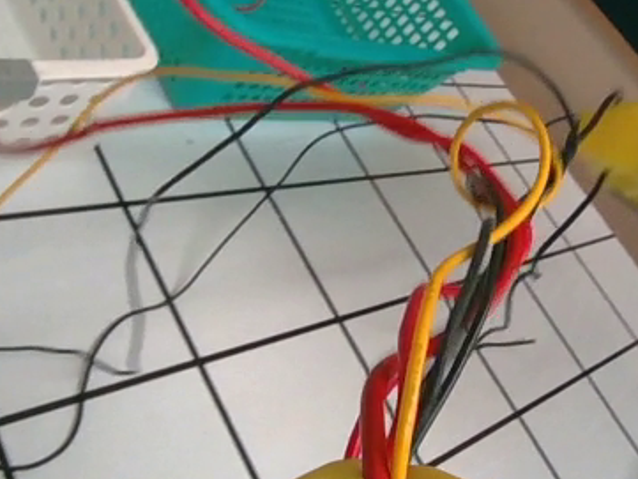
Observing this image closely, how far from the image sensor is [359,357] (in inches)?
16.29

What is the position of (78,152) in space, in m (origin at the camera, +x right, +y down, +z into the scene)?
(-0.132, -0.048, 0.394)

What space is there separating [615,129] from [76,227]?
0.263m

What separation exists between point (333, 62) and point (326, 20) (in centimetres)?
20.9

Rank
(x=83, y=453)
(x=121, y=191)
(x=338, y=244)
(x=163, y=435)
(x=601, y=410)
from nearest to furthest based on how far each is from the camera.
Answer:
(x=83, y=453)
(x=163, y=435)
(x=121, y=191)
(x=338, y=244)
(x=601, y=410)

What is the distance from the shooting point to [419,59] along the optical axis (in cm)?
45.0

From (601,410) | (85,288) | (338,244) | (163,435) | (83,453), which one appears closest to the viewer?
(83,453)

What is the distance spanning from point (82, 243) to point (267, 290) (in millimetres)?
105

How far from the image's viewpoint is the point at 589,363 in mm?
534

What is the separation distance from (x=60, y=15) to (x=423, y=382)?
374 millimetres

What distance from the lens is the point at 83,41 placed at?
385 mm

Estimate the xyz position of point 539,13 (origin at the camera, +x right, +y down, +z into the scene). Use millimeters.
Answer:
(252, -258, 782)

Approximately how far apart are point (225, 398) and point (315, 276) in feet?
0.361

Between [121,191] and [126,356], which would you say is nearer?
[126,356]

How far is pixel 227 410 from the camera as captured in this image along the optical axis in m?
0.349

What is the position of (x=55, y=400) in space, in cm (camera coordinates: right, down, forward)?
(-11.4, 7.0, 31.0)

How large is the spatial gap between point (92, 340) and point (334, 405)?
133mm

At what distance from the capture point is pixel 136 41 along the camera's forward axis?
1.147 feet

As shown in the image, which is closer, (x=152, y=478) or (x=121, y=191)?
(x=152, y=478)

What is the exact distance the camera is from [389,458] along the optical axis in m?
0.084

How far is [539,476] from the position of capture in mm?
434

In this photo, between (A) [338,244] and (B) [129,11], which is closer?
(B) [129,11]

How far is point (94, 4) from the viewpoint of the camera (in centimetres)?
37.2
